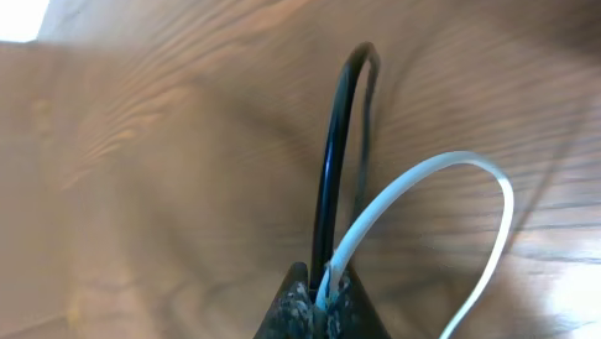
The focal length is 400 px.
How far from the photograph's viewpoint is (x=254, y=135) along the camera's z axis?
0.313 metres

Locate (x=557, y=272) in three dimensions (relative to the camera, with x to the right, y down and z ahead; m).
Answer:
(0.109, 0.044, 0.168)

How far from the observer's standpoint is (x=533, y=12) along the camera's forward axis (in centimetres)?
16.0

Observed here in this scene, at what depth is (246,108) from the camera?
31.7 centimetres

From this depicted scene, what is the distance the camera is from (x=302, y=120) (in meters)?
0.272

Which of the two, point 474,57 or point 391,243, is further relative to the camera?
point 391,243

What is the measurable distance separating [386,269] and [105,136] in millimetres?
490

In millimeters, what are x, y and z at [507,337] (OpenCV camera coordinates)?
(98, 79, 188)

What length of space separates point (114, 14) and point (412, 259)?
1.570ft

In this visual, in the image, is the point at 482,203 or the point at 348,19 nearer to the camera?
the point at 482,203

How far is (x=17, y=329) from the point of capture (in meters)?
0.777

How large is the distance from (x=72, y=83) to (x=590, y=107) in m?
0.730

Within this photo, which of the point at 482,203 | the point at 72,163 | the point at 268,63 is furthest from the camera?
the point at 72,163

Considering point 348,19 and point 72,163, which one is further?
point 72,163

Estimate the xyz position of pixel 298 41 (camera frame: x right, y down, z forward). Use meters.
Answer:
(-0.001, -0.085, 0.264)

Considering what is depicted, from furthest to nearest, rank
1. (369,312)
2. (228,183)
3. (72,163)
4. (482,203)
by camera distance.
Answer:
(72,163) → (228,183) → (482,203) → (369,312)

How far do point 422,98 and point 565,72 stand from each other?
6.5 cm

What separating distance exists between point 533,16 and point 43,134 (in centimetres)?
94.1

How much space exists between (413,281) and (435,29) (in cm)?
13.4

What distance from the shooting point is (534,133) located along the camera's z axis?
0.547 feet

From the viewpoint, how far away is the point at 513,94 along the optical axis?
0.560ft

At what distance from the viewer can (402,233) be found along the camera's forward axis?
0.734 ft

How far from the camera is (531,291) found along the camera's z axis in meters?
0.177
